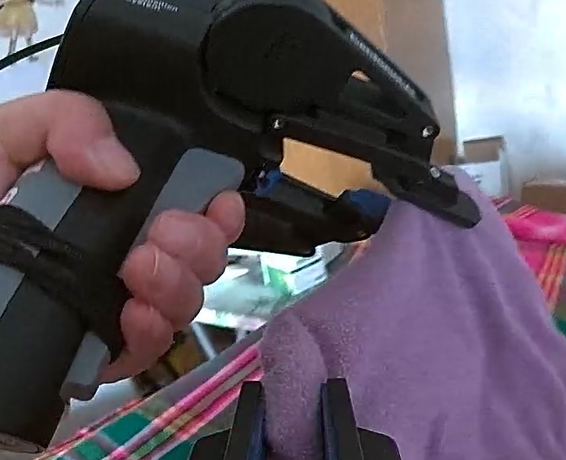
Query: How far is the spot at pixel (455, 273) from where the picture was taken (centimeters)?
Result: Its depth is about 19.5 centimeters.
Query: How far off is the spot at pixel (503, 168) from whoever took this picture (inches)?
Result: Maybe 58.5 inches.
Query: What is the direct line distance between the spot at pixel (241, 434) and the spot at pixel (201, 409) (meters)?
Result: About 0.298 meters, straight-line.
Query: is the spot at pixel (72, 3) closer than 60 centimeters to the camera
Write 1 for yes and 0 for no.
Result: 0
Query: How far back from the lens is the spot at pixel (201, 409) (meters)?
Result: Depth: 0.367 meters.
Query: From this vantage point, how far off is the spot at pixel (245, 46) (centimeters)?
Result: Roughly 13.4 centimeters.
